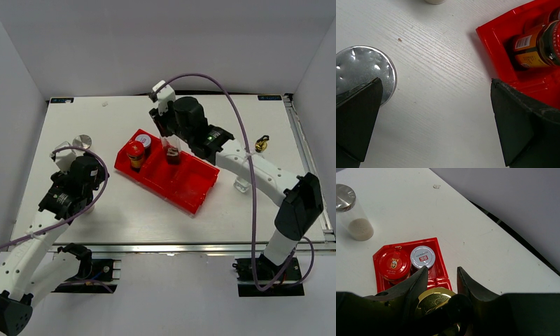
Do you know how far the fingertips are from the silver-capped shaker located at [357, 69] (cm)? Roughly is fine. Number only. 7
